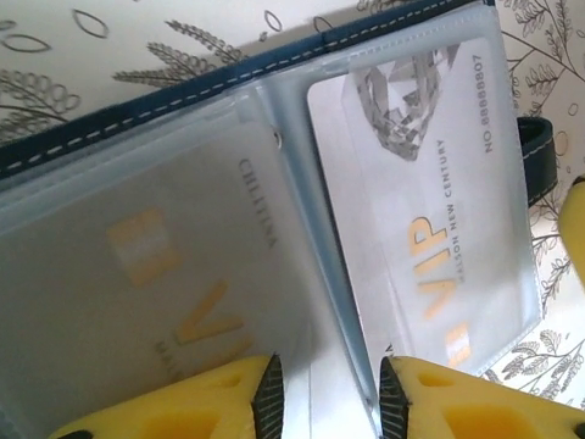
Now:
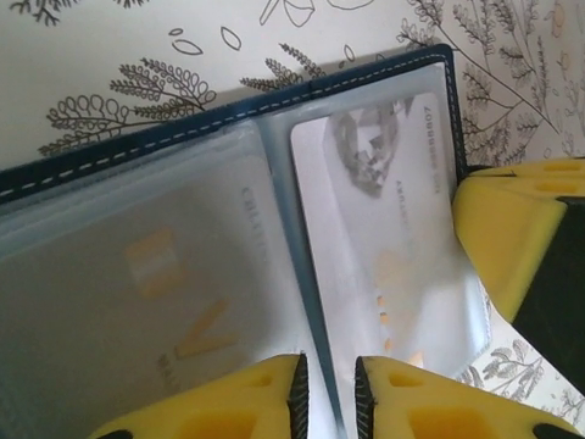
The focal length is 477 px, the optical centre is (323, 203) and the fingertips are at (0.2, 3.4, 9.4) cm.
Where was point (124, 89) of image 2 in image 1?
out of view
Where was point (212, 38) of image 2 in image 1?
[62, 27]
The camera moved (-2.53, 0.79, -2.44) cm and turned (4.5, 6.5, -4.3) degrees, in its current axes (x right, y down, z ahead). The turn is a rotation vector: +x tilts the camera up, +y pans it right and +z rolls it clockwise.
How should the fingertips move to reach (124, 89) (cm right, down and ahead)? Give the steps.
Match in image 1: out of view, so can't triangulate
Depth ≈ 8.6 cm
Right of the camera = (x - centre x) · depth / focal length = (124 - 323) · 8.6 / 477 = -3.6 cm
Down from the camera = (y - centre y) · depth / focal length = (89 - 203) · 8.6 / 477 = -2.1 cm
Offset = (right, down, depth) - fingertips = (-3.6, -2.1, 8.6) - (0.2, 3.4, 9.4) = (-3.8, -5.5, -0.8) cm
Would closing now pinch that exact spot? no
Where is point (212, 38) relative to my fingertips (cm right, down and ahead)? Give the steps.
Match in image 1: (62, 27)
Lens distortion: small
Without the rotation = (62, 27) rotated by (-4.5, -6.5, 4.3) degrees = (9, 36)
Disparity in x = 9 - 212 = -203 px
Pixels from centre = 9 - 323 = -314 px
Depth = (focal length · move right - pixels from centre · move ahead) / disparity = (477 · (-2.53) - (-314) · (-2.44)) / (-203) = (-1206.81 - 766.16) / (-203) = -1972.97 / (-203) = 9.7 cm
Right of the camera = (x - centre x) · depth / focal length = (212 - 323) · 9.7 / 477 = -2.3 cm
Down from the camera = (y - centre y) · depth / focal length = (38 - 203) · 9.7 / 477 = -3.4 cm
Offset = (right, down, depth) - fingertips = (-2.3, -3.4, 9.7) - (0.2, 3.4, 9.4) = (-2.5, -6.8, 0.3) cm
Would closing now pinch that exact spot? no
